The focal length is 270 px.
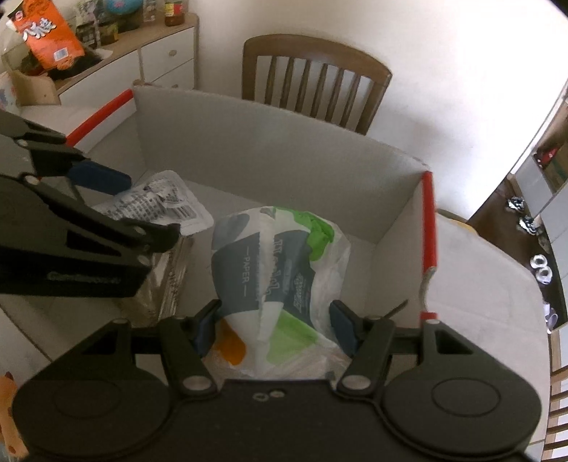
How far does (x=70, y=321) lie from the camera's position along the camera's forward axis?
16.9cm

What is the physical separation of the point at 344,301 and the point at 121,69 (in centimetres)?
74.5

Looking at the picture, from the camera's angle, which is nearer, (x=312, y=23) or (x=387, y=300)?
(x=387, y=300)

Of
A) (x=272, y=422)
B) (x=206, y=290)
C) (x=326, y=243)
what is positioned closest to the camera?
(x=272, y=422)

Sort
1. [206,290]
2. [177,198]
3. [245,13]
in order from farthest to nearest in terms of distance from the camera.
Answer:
[245,13], [206,290], [177,198]

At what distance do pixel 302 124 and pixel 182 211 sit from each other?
0.109m

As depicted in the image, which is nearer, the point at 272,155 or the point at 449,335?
the point at 449,335

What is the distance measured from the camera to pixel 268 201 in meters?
0.267

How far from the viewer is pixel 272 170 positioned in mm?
236

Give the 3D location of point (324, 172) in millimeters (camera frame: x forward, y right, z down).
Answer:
(220, 34, -49)

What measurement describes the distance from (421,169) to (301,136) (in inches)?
3.84

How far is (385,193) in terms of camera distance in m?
0.214

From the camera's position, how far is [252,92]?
785mm

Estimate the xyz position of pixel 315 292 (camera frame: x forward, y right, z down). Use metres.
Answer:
(0.117, 0.014, 0.027)

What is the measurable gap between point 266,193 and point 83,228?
0.186 meters

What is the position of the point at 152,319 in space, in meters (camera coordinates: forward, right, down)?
(0.166, -0.092, 0.061)

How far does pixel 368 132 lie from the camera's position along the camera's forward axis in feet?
2.983

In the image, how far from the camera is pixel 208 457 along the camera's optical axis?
0.108ft

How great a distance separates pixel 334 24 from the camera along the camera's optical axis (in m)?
0.644

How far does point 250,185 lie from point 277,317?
17.4 centimetres

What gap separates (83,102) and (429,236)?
27.68 inches

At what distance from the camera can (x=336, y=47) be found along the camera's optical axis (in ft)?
2.170

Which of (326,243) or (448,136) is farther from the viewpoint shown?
(448,136)
